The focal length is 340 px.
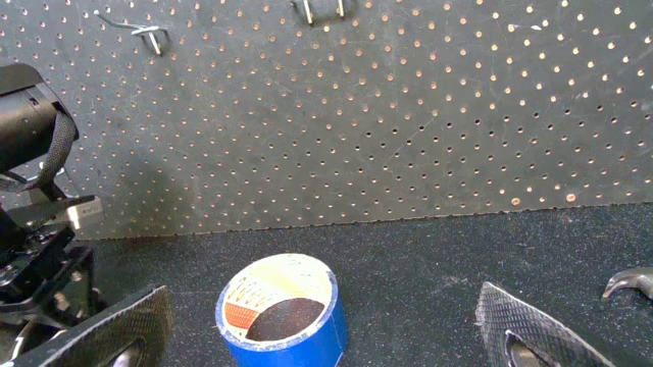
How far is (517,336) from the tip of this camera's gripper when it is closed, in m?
0.050

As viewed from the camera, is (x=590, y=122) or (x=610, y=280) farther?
(x=590, y=122)

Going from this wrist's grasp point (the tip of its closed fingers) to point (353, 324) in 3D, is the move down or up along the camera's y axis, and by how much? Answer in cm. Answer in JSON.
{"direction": "down", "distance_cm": 8.0}

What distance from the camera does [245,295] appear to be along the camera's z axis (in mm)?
267

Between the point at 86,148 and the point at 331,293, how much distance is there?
0.347 meters

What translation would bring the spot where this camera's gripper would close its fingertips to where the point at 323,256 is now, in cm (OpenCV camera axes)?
(-0.1, 4.1, 24.4)

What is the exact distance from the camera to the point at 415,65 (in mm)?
296

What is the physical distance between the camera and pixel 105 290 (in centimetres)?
36.0

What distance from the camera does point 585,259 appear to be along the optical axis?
0.281 metres

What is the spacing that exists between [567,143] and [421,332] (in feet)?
0.728

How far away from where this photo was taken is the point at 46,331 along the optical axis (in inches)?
10.57

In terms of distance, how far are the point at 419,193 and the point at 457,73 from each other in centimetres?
12.3

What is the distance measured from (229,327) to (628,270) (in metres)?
0.306

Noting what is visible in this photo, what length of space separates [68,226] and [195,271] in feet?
0.410

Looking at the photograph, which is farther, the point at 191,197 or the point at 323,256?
the point at 191,197

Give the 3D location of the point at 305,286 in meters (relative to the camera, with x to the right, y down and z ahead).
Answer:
(-0.016, 0.087, 0.289)

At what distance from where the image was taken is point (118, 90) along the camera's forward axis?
0.352 metres

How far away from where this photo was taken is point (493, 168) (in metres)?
0.329

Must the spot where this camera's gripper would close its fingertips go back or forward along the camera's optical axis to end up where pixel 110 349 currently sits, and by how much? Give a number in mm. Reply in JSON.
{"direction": "back", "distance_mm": 30}

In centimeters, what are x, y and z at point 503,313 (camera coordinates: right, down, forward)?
(4.6, 3.2, 8.5)

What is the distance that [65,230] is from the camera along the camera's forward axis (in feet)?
0.898

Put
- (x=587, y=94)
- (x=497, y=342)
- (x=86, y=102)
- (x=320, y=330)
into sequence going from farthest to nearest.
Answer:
(x=86, y=102) → (x=587, y=94) → (x=320, y=330) → (x=497, y=342)

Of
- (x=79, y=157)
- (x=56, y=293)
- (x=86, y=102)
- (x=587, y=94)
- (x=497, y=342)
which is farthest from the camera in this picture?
(x=79, y=157)

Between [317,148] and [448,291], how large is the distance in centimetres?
18.2

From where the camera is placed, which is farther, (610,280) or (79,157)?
(79,157)

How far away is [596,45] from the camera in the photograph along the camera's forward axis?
269mm

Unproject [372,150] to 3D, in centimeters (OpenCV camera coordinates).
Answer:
(4.9, -3.7, 33.9)
